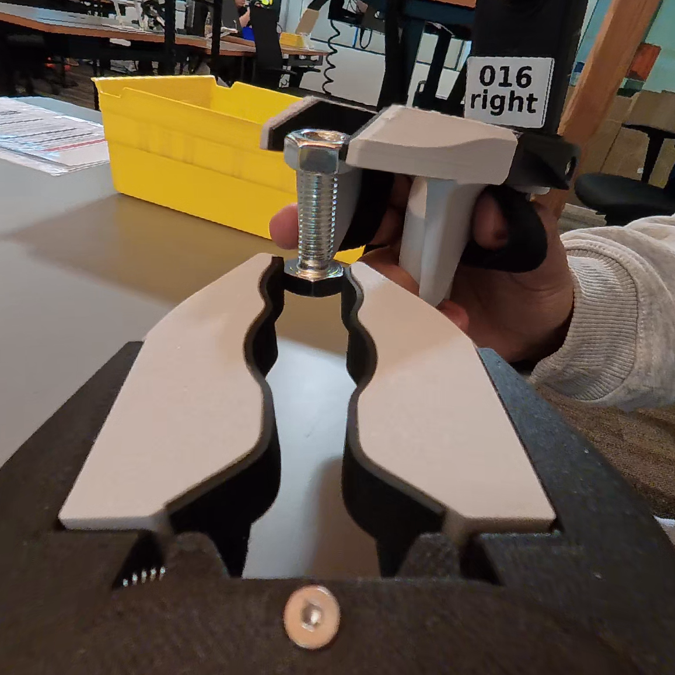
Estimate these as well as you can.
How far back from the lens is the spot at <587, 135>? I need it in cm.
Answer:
244.6
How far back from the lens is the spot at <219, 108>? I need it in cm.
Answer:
56.1
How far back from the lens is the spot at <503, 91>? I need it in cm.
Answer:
21.3
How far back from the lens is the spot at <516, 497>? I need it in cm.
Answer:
6.9
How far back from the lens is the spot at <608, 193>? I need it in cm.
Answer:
196.0
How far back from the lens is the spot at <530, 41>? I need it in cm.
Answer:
19.6
